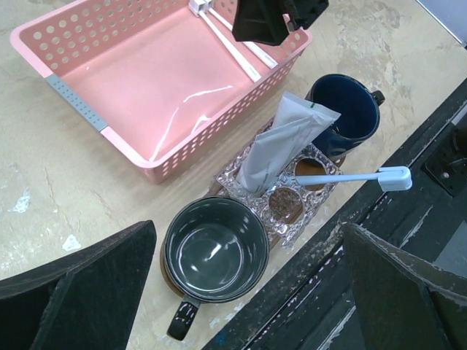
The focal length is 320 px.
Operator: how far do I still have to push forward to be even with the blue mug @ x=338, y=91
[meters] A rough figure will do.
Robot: approx. 0.26 meters
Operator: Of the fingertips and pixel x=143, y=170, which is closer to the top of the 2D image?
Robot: pixel x=143, y=170
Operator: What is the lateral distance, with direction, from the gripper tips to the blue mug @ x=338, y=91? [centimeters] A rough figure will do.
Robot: 10 centimeters right
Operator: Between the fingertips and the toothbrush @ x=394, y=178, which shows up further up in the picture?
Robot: the toothbrush @ x=394, y=178
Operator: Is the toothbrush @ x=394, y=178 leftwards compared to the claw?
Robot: nope
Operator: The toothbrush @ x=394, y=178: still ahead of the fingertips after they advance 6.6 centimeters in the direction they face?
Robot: yep
